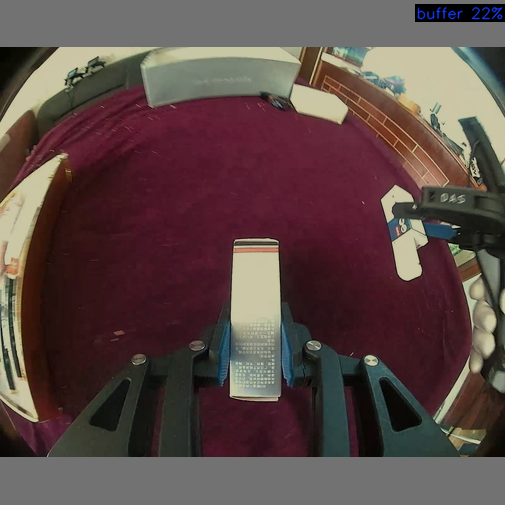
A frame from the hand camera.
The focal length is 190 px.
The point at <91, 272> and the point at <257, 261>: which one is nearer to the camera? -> the point at <257, 261>
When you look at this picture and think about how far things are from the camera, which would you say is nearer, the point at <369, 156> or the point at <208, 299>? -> the point at <208, 299>
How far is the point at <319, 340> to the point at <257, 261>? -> 3.3 inches
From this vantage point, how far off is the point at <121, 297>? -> 5.1 inches
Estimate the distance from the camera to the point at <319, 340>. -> 5.4 inches
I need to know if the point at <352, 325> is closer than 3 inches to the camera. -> nope
